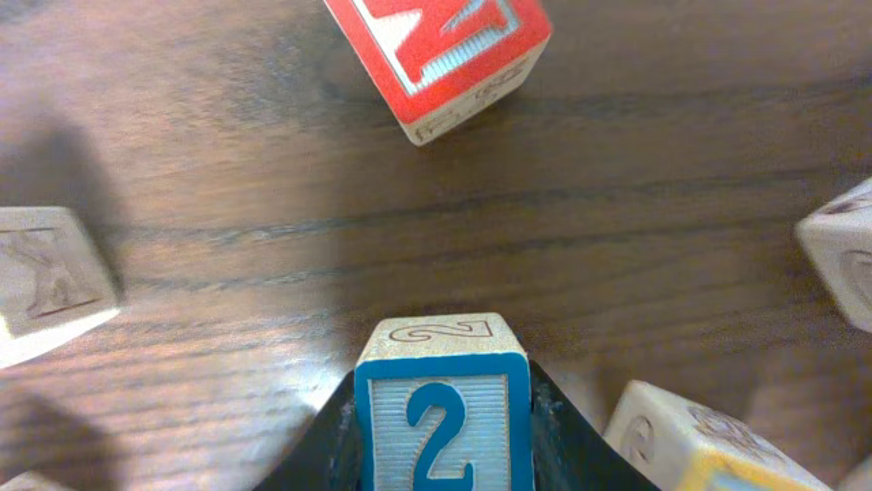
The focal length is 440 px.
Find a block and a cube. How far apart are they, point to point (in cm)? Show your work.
Block: pixel (443, 367), depth ≈ 7.8 cm
Cube: pixel (691, 448), depth ≈ 8.1 cm
Gap in the image plane ≈ 4.9 cm
Depth gap = 8.1 - 7.8 = 0.3 cm
Total distance = √(gap in the image plane² + depth gap²) = √(4.9² + 0.3²) = 4.9 cm
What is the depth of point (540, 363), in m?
0.111
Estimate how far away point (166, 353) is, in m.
0.114
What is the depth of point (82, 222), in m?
0.112
